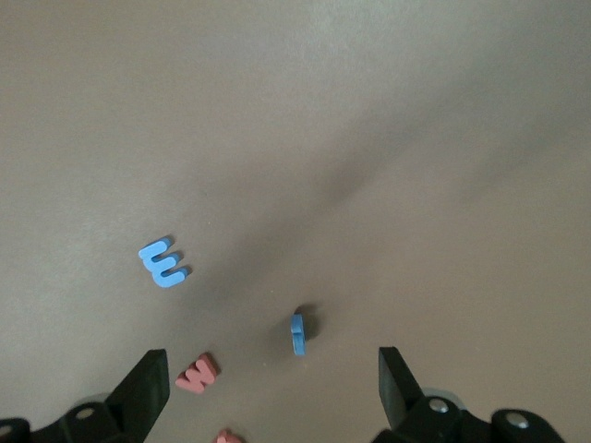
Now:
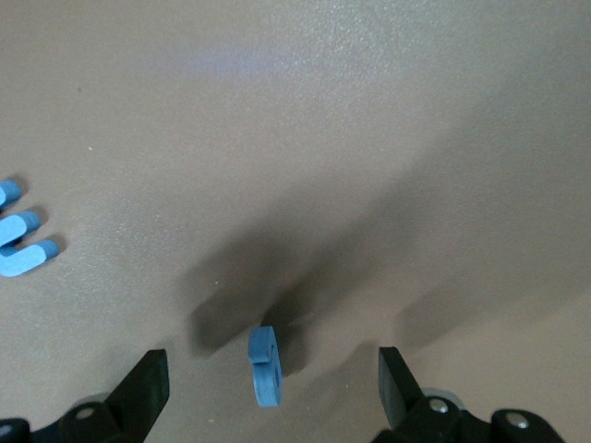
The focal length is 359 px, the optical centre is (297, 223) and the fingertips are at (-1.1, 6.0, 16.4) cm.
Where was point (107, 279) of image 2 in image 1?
[215, 290]
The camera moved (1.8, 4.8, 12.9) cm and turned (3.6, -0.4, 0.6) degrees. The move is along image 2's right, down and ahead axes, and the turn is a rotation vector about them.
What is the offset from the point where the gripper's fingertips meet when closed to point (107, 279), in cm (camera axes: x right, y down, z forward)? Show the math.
Same point in image 1: (215, 290)
Lens distortion: small
With the camera's turn undone = (215, 290) rotated by (-3.6, 0.4, -0.6) degrees = (217, 314)
Disparity in x = 217 − 107 = 110 px
Pixels from centre = 217 − 297 = -80 px
Depth = (focal length × move right − pixels from centre × move ahead) / disparity = (359 × 1.8 − (-80) × 12.9) / 110 = (646.2 − (-1032)) / 110 = 1678.2 / 110 = 15.3 cm
Right of the camera = (x − centre x) × depth / focal length = (107 − 297) × 15.3 / 359 = -8.1 cm
Down from the camera = (y − centre y) × depth / focal length = (279 − 223) × 15.3 / 359 = 2.4 cm
From the fingertips = (right, down, depth) − fingertips = (-8.1, 2.4, 15.3) − (-1.1, 6.0, 16.4) = (-7.0, -3.6, -1.1) cm
Between the fingers? no
